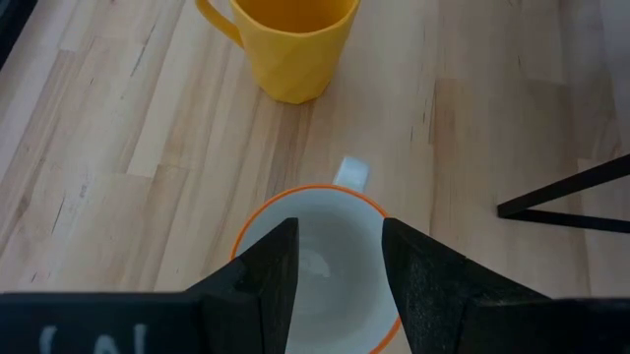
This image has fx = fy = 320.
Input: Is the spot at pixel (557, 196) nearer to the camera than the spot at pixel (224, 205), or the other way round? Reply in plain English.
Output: Between the spot at pixel (224, 205) and the spot at pixel (557, 196), the one that comes first in depth is the spot at pixel (557, 196).
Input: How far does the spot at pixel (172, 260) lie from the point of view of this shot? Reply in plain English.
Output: The spot at pixel (172, 260) appears at a camera distance of 0.244 m.
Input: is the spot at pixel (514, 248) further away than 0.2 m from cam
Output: Yes.
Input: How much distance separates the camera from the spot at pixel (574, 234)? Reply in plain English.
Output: Judging by eye, the spot at pixel (574, 234) is 0.276 m from the camera.
